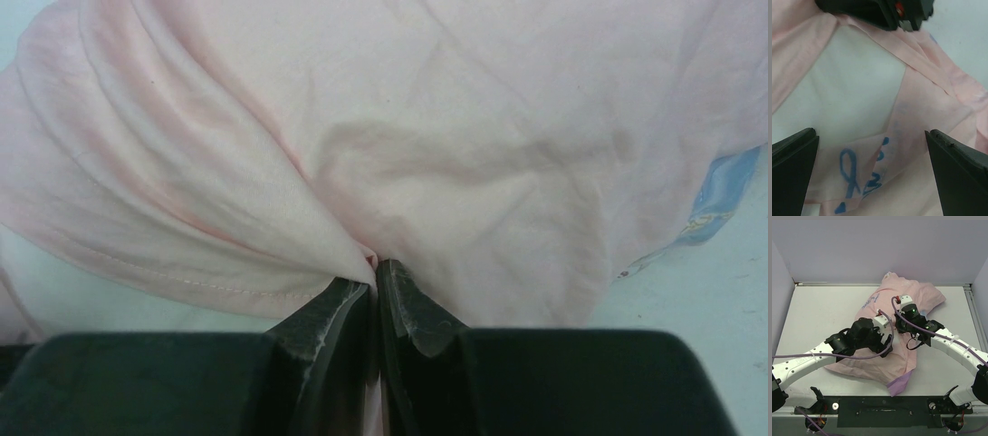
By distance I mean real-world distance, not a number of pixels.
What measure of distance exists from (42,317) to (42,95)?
9.0 cm

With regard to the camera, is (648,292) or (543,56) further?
(648,292)

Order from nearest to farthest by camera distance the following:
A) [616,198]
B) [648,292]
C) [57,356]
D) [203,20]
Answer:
[57,356] → [203,20] → [616,198] → [648,292]

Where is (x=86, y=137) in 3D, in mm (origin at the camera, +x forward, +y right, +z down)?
(143, -108, -29)

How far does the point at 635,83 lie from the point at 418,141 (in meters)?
0.100

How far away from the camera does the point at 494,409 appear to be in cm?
3.0

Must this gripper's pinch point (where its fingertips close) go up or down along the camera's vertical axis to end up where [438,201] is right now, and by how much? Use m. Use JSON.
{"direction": "up", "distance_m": 0.024}

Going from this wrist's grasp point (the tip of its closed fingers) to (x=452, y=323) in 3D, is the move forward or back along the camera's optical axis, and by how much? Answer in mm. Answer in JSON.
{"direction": "back", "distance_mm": 64}

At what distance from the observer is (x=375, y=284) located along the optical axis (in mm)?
127

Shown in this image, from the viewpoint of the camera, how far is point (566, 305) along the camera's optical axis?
6.53 inches

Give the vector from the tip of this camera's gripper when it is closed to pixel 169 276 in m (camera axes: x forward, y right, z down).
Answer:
(0.005, -0.081, 0.005)

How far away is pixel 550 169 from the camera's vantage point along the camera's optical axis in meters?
0.154

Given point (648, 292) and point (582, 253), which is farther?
point (648, 292)

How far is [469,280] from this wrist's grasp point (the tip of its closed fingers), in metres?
0.037

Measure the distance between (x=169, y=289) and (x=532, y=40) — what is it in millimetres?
171

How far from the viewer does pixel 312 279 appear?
147mm

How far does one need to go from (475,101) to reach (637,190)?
3.68 inches

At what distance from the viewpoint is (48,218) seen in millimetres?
152

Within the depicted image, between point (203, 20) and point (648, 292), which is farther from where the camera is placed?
point (648, 292)

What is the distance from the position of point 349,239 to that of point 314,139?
38mm

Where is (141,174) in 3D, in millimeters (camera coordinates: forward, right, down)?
(146, -90, -16)

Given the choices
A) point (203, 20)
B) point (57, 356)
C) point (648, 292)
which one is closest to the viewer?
point (57, 356)

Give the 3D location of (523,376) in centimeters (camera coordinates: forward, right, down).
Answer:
(3.2, 1.2, 1.3)

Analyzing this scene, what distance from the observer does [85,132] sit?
14.3 cm

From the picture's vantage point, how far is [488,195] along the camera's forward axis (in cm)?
14.8

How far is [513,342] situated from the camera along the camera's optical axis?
0.034 metres
